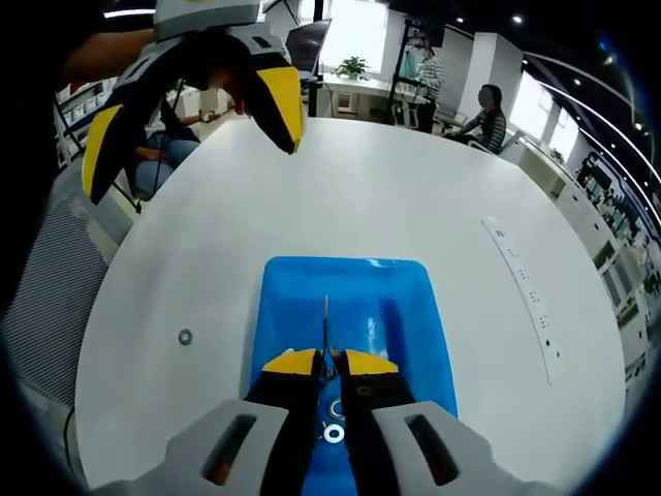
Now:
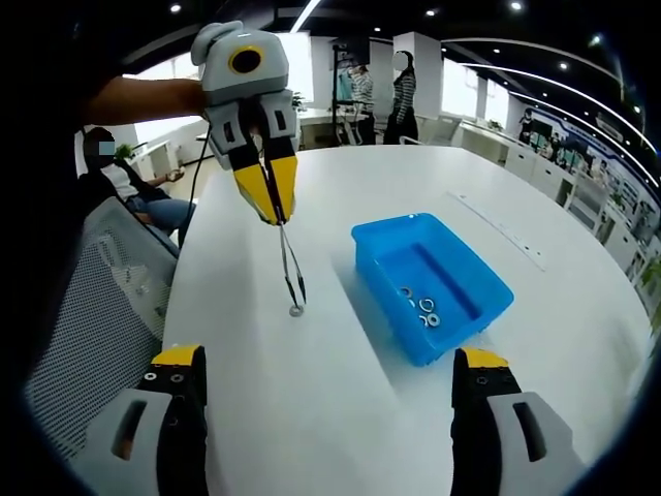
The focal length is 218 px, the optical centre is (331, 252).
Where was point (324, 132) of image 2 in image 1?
[379, 106]
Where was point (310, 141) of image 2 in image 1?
[365, 111]
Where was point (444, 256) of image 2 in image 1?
[414, 343]
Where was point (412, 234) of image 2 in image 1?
[385, 285]
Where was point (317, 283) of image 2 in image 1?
[221, 312]
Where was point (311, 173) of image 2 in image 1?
[319, 145]
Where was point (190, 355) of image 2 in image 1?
on the gripper
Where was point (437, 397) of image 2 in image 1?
out of view
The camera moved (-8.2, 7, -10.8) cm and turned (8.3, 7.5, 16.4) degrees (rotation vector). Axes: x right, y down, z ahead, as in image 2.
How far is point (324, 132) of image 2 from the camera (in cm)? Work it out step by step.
Match in image 1: (379, 106)
Lens distortion: too large to triangulate
Depth by eye ≈ 240.4 cm
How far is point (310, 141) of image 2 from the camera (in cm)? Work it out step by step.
Match in image 1: (365, 111)
Lens distortion: too large to triangulate
Depth by eye ≈ 253.9 cm
